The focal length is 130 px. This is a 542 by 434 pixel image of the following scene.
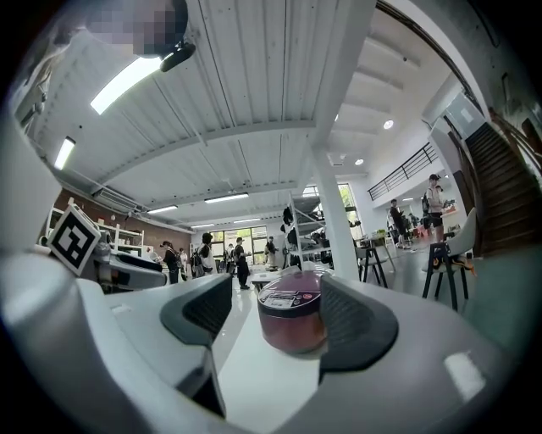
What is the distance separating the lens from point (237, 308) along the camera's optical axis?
2152mm

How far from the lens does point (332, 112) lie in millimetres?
1301

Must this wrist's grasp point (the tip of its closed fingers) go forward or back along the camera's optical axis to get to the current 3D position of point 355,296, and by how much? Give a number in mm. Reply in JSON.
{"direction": "back", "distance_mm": 56}

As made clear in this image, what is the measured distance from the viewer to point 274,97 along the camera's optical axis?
51.59 inches

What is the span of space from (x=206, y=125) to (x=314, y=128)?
1596 mm

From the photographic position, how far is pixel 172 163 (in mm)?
2042

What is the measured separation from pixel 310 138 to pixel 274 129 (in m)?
0.65

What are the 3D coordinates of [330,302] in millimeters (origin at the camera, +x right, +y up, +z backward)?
(37, -59, -70)

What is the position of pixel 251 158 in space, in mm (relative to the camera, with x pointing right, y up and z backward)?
(-458, 1107, -2415)

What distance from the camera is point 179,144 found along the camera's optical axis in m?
1.59

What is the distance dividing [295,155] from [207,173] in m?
1.99

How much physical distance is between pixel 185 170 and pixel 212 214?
2212mm

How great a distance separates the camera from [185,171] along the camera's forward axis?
238.8 centimetres

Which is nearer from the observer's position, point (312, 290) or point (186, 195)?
point (312, 290)

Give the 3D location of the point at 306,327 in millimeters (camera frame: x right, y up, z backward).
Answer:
(83, -302, -265)

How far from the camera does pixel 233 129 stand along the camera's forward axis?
162.1 centimetres

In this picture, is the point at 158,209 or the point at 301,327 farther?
the point at 158,209

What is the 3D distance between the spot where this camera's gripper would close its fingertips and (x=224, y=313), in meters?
0.05

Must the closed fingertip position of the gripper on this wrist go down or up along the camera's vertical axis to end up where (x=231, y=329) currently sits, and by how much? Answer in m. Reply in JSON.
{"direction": "down", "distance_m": 1.723}

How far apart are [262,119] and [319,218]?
1.83 meters

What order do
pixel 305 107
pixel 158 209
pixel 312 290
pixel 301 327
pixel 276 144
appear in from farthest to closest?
pixel 158 209, pixel 276 144, pixel 305 107, pixel 312 290, pixel 301 327

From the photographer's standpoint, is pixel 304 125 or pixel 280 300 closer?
pixel 280 300

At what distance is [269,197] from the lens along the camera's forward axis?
4026 mm

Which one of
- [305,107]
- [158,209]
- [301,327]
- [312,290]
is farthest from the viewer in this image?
[158,209]

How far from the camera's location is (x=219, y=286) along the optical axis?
0.228ft

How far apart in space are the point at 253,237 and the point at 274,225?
84.3 centimetres

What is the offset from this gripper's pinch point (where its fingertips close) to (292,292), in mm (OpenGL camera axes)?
(60, -183, -233)
